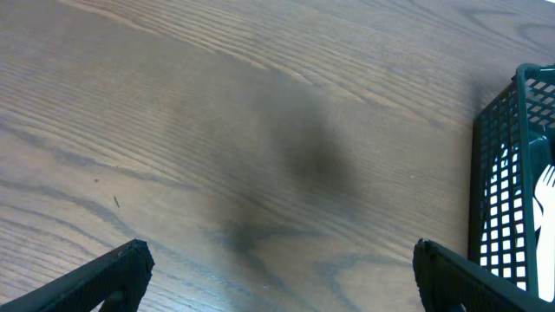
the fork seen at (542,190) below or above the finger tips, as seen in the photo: Above.
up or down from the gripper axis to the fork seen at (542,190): Down.
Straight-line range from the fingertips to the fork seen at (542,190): 0.396 metres.
